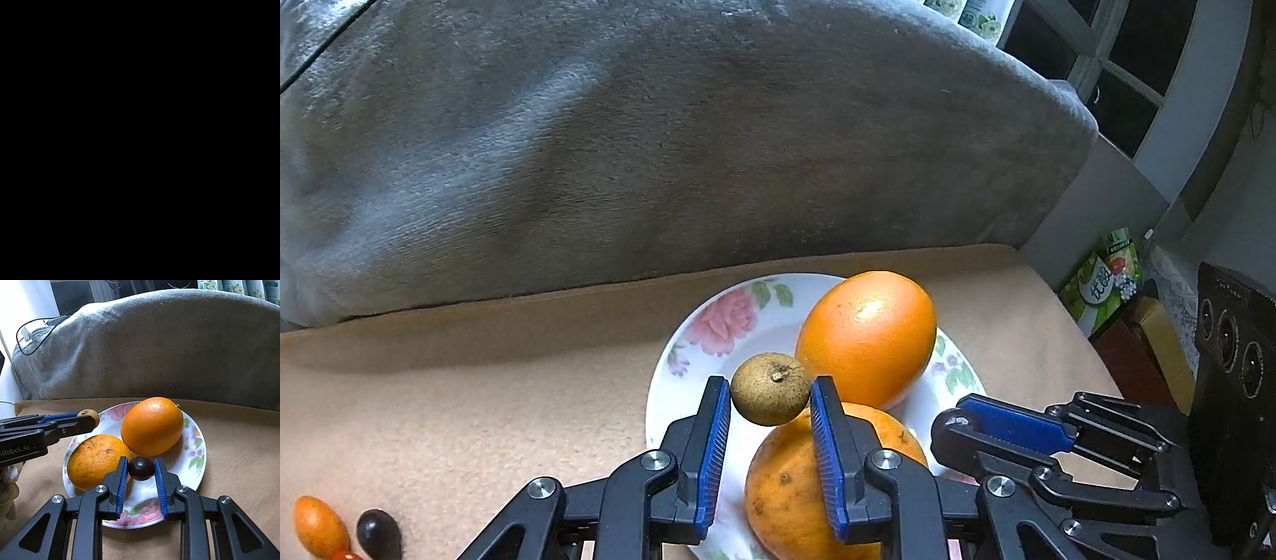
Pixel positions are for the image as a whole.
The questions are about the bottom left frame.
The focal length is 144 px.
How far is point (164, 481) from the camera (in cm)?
8.7
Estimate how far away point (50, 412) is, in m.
0.33
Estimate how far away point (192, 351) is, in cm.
16.0
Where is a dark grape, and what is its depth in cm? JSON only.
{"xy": [141, 468], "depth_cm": 11.3}
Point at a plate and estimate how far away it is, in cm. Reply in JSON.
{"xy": [197, 450], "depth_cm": 14.7}
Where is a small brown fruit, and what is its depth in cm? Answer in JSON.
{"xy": [96, 416], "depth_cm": 16.0}
